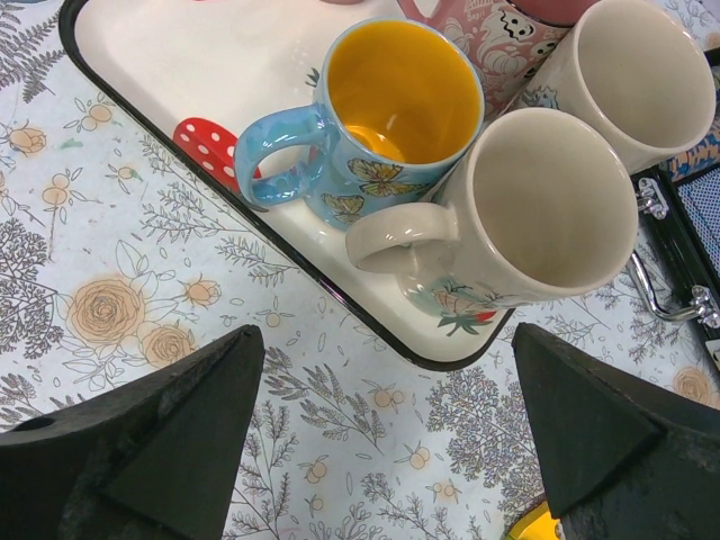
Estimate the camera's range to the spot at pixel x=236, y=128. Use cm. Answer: Approximately 33.8 cm.
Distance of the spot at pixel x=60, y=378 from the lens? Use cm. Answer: Approximately 28.6 cm.
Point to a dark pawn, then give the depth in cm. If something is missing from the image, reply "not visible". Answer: not visible
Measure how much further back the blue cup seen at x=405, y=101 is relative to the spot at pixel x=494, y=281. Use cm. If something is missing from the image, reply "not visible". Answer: Approximately 8.4 cm.
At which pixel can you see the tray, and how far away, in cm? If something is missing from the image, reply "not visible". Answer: x=287, y=230, 33.0 cm
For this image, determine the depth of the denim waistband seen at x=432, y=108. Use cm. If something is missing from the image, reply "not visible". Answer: not visible
